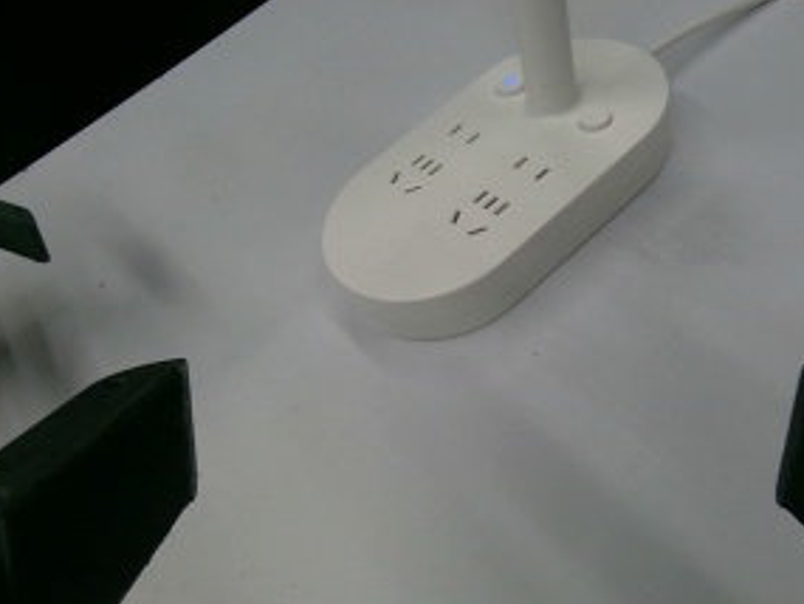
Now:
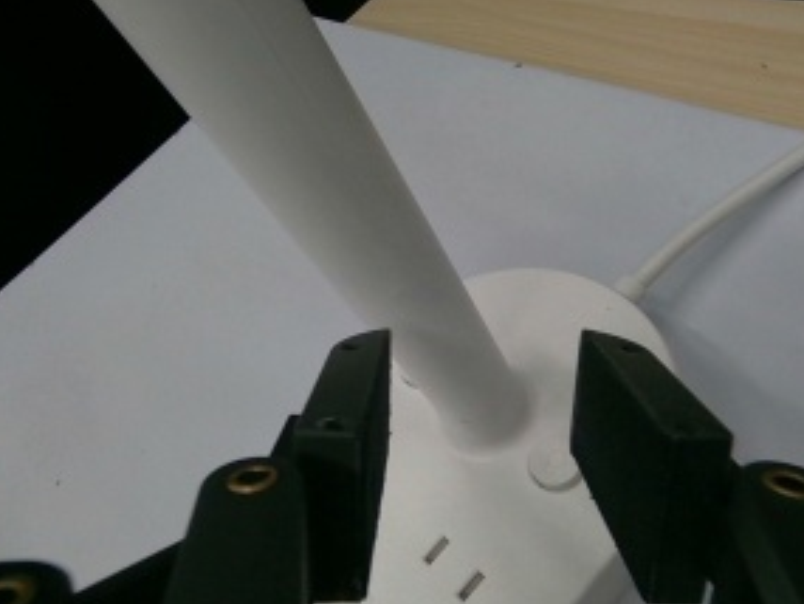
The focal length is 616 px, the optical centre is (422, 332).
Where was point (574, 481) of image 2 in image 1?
[607, 122]
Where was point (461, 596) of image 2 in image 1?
[536, 179]
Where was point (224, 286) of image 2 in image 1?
[341, 81]
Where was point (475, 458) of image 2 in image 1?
[545, 123]
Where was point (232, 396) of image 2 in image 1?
[354, 140]
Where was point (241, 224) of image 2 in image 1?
[352, 45]
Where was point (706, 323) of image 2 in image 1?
[688, 86]
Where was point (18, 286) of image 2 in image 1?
[153, 90]
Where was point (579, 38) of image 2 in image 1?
out of view
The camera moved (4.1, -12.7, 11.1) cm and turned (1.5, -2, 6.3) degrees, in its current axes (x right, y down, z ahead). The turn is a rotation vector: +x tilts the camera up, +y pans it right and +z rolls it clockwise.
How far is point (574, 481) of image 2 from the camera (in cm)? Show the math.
In image 1: (607, 122)
Lens distortion: small
With the camera's turn undone = (607, 122) rotated by (-1.5, 2, -6.3) degrees = (605, 118)
Disparity in y = 118 - 481 = -363 px
Pixels from centre = 118 - 332 = -214 px
Depth = (focal length × move down - pixels from centre × move ahead) / disparity = (616 × (-12.7) - (-214) × 11.1) / (-363) = (-7823.2 - (-2375.4)) / (-363) = -5447.8 / (-363) = 15.0 cm
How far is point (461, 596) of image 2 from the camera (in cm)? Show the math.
In image 1: (536, 179)
Lens distortion: small
With the camera's turn undone = (536, 179) rotated by (-1.5, 2, -6.3) degrees = (541, 182)
Disparity in y = 182 - 596 = -414 px
Pixels from centre = 182 - 332 = -150 px
Depth = (focal length × move down - pixels from centre × move ahead) / disparity = (616 × (-12.7) - (-150) × 11.1) / (-414) = (-7823.2 - (-1665)) / (-414) = -6158.2 / (-414) = 14.9 cm
